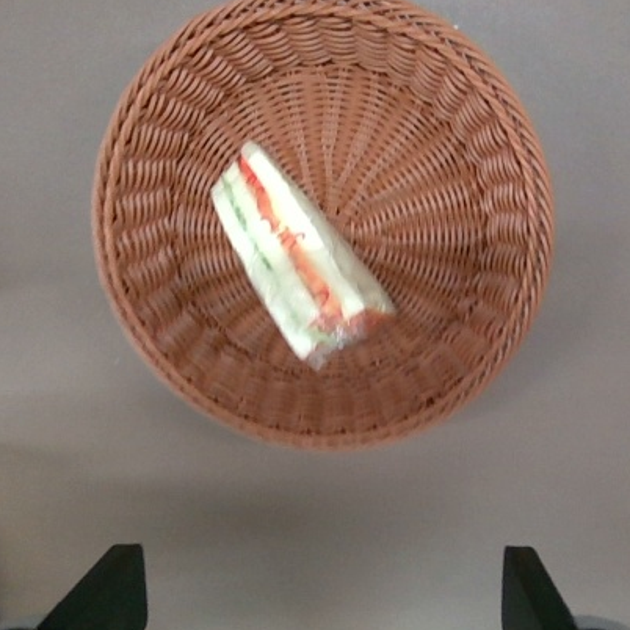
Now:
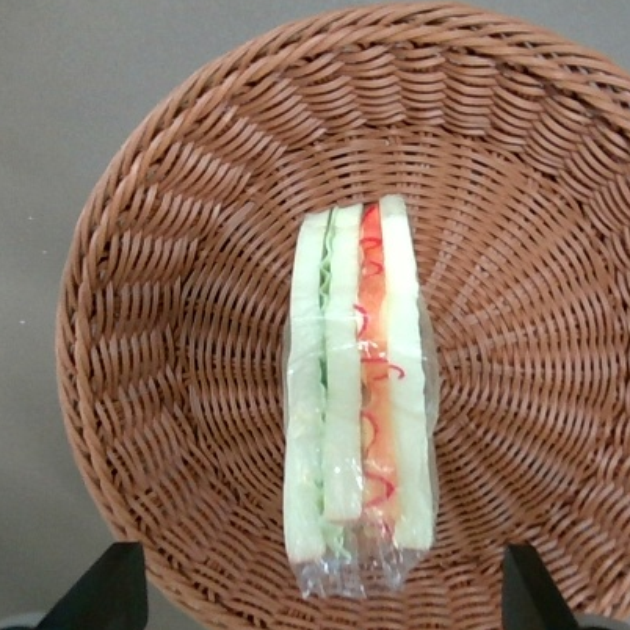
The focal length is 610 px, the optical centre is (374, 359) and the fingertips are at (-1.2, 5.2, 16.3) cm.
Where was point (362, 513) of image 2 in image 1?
[320, 312]
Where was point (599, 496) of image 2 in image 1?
[484, 283]
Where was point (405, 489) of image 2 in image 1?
[335, 289]
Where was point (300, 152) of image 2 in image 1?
[184, 156]
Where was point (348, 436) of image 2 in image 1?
[294, 281]
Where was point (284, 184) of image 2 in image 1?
[189, 180]
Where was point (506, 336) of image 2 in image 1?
[389, 189]
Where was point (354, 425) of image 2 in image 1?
[295, 276]
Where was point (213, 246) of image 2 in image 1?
[179, 244]
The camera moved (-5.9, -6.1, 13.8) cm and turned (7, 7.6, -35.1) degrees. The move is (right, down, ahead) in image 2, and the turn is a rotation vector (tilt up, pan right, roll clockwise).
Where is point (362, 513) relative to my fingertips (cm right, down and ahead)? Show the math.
In image 1: (320, 312)
Lens distortion: small
Corrected for the turn = (320, 312) rotated by (-7, -7.6, 35.1) degrees = (258, 335)
Disparity in y = 335 - 513 = -178 px
Pixels from centre = 335 - 359 = -24 px
Depth = (focal length * move down - pixels from centre * move ahead) / disparity = (610 * (-6.1) - (-24) * 13.8) / (-178) = (-3721 - (-331.2)) / (-178) = -3389.8 / (-178) = 19.0 cm
Right of the camera = (x - centre x) * depth / focal length = (362 - 374) * 19.0 / 610 = -0.4 cm
Down from the camera = (y - centre y) * depth / focal length = (513 - 359) * 19.0 / 610 = 4.8 cm
From the fingertips = (right, down, depth) - fingertips = (-0.4, 4.8, 19.0) - (-1.2, 5.2, 16.3) = (0.8, -0.4, 2.7) cm
If I closed now, would that point be between the fingertips? no
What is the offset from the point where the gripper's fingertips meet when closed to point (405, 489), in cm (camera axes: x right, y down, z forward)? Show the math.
In image 1: (335, 289)
Lens distortion: small
Corrected for the turn = (335, 289) rotated by (-7, -7.6, 35.1) degrees = (284, 325)
Disparity in y = 325 - 489 = -164 px
Pixels from centre = 325 - 359 = -34 px
Depth = (focal length * move down - pixels from centre * move ahead) / disparity = (610 * (-6.1) - (-34) * 13.8) / (-164) = (-3721 - (-469.2)) / (-164) = -3251.8 / (-164) = 19.8 cm
Right of the camera = (x - centre x) * depth / focal length = (405 - 374) * 19.8 / 610 = 1.0 cm
Down from the camera = (y - centre y) * depth / focal length = (489 - 359) * 19.8 / 610 = 4.2 cm
From the fingertips = (right, down, depth) - fingertips = (1.0, 4.2, 19.8) - (-1.2, 5.2, 16.3) = (2.2, -1.0, 3.5) cm
If I closed now, would that point be between the fingertips? no
